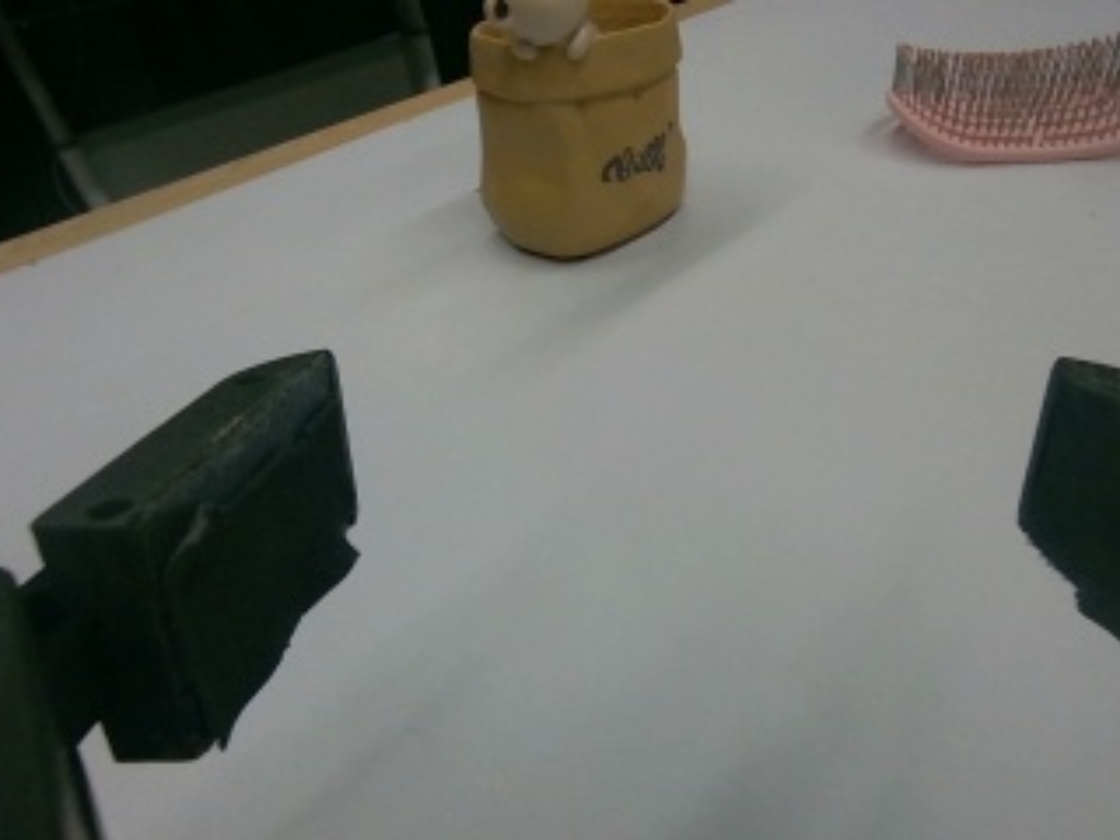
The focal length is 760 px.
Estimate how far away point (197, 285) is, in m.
0.311
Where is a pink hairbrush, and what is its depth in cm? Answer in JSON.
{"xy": [1062, 103], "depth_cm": 33.3}
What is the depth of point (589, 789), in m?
0.140
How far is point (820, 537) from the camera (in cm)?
18.3
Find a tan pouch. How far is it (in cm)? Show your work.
Pixel: (579, 117)
Edges: (480, 137), (675, 122)
Span in the image = sqrt((675 - 480)^2 + (137 - 122)^2) = 196 px
Physical span ≈ 7.4 cm
Depth = focal length * physical span / span in the image = 760 * 7.4 / 196 = 28.7 cm
